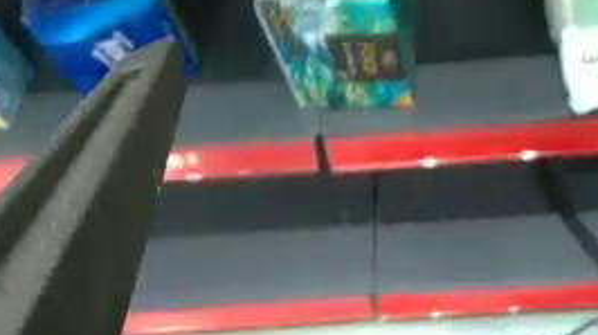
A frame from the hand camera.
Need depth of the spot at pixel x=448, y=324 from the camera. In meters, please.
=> I'd say 1.081 m.
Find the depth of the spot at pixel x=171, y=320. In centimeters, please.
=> The spot at pixel x=171, y=320 sits about 109.6 cm away.
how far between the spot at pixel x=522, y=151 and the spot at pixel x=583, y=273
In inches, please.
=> Approximately 13.5 in.
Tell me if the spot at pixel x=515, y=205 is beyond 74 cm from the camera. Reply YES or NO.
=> YES.
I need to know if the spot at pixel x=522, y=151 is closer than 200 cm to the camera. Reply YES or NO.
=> YES.
